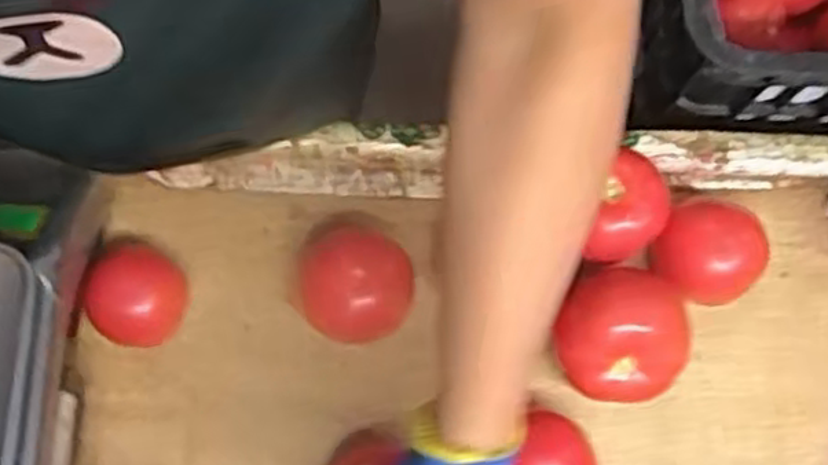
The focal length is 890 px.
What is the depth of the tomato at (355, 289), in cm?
54.0
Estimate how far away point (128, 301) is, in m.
0.52
